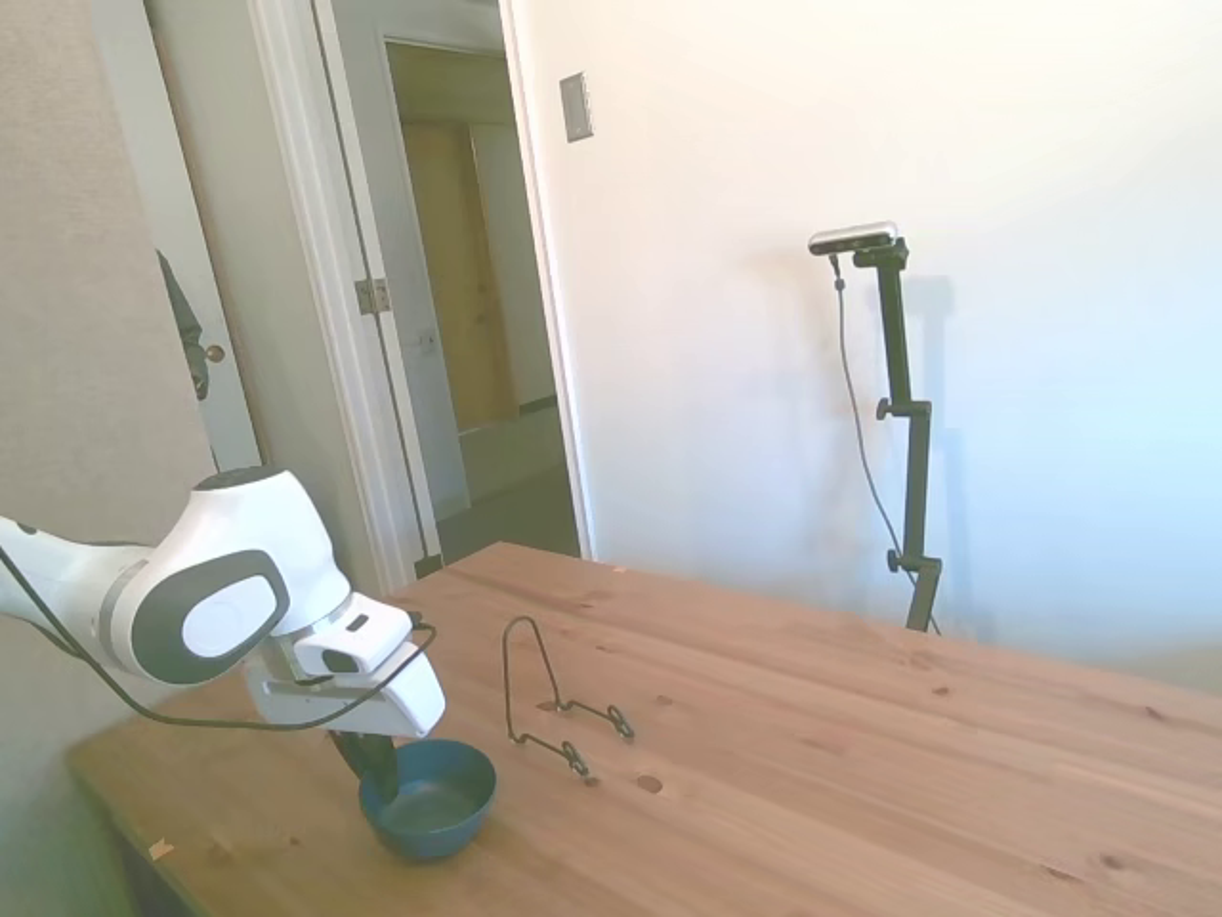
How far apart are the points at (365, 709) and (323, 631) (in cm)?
8.4
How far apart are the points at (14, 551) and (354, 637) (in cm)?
24.3
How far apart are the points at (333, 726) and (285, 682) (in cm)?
6.0
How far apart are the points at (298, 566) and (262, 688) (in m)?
0.173
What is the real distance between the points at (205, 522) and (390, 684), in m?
0.192
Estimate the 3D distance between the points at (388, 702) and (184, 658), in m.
0.172
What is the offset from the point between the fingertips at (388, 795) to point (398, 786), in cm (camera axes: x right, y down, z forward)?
0.9, -0.9, 0.0
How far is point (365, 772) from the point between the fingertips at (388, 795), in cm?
4.1
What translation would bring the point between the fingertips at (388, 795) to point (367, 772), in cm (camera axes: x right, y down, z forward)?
-1.3, -3.2, -2.3
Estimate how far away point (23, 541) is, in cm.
54.4
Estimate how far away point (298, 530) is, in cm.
60.9
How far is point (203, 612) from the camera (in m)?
0.530
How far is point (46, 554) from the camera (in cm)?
55.8
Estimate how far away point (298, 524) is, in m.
0.609
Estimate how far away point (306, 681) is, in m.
0.649
